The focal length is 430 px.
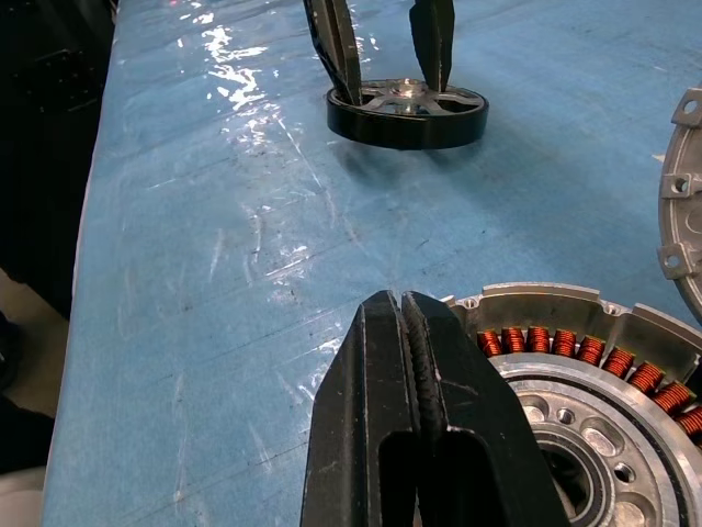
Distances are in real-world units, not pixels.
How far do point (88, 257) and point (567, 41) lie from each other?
346 mm

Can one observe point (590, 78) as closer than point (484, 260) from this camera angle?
No

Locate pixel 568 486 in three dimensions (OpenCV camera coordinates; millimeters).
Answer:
(47, 48, 92)

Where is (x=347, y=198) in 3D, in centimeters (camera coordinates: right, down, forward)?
(0.0, -3.4, 22.3)

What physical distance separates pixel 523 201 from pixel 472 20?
252 millimetres

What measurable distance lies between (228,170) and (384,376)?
22.2cm

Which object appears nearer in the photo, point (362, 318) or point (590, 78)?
point (362, 318)

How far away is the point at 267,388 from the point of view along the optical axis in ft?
0.503

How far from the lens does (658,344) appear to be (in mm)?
105

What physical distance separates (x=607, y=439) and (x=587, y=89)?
235 mm

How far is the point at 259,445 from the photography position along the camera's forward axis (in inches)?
5.48

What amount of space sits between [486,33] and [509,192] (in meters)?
0.211

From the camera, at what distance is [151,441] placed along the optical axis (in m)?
0.147

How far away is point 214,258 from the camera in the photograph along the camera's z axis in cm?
20.8

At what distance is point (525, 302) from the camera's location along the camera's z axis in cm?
11.8

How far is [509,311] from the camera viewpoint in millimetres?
119

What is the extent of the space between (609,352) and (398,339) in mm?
67

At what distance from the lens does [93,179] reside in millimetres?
288

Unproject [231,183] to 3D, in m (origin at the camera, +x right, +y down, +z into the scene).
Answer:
(-0.066, -0.047, 0.251)

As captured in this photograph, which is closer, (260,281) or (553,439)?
(553,439)

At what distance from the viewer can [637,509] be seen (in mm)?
83

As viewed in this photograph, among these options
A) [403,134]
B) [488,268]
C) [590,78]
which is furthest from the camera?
[590,78]

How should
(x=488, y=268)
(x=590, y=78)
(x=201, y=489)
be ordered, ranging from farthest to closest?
1. (x=590, y=78)
2. (x=488, y=268)
3. (x=201, y=489)
